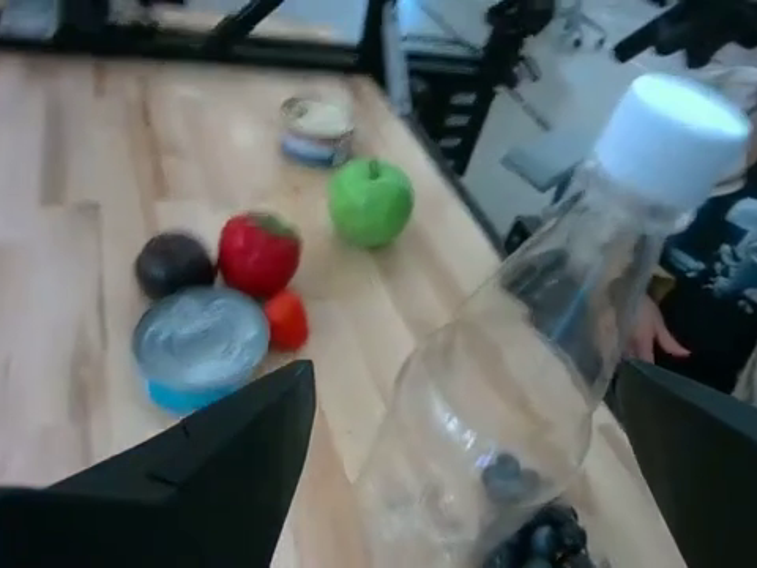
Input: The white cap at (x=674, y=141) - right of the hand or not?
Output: yes
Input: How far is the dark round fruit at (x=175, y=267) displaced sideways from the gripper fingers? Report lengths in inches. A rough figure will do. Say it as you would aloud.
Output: left: seven inches
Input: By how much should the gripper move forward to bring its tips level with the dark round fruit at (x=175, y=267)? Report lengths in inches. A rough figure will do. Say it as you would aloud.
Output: ten inches
